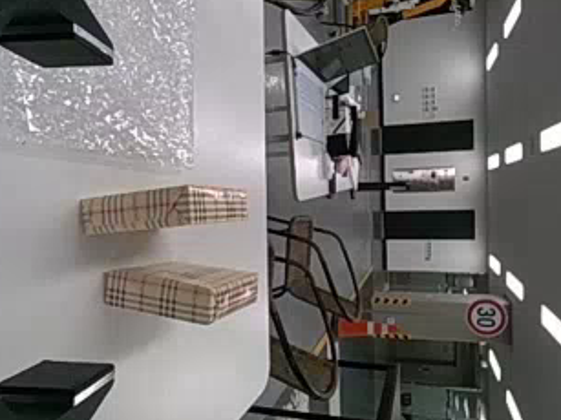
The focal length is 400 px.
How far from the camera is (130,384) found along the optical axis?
0.390 meters

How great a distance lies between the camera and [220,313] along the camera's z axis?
0.335 meters

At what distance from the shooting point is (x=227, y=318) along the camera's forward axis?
578 mm

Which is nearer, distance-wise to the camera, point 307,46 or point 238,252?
point 238,252

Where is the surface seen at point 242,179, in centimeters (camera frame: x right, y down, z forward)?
(-5.9, -4.7, 63.1)

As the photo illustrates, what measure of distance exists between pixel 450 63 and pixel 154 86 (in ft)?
32.450

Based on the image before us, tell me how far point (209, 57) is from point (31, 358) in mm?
411

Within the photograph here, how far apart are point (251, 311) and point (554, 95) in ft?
18.103

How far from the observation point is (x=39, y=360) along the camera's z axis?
30.4 centimetres

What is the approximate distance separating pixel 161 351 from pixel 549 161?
5.760 meters

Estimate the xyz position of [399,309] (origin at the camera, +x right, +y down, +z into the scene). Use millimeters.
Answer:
(2361, 1977, 7709)

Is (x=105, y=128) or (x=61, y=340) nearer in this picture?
(x=61, y=340)

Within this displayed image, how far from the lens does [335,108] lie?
5.067 ft

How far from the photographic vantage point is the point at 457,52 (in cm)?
877.8

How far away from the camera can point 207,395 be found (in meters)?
0.521

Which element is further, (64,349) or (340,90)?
(340,90)

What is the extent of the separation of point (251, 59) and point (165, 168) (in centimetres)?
32.0

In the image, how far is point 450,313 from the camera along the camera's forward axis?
740.9 centimetres

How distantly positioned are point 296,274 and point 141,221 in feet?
5.791

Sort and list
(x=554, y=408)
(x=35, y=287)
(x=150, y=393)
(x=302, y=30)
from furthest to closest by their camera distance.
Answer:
(x=554, y=408)
(x=302, y=30)
(x=150, y=393)
(x=35, y=287)

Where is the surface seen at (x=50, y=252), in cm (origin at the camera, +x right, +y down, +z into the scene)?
(-17.5, 3.3, 31.5)

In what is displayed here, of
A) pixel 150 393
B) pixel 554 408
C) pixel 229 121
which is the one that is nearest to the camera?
pixel 150 393

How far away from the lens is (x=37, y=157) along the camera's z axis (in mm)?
309
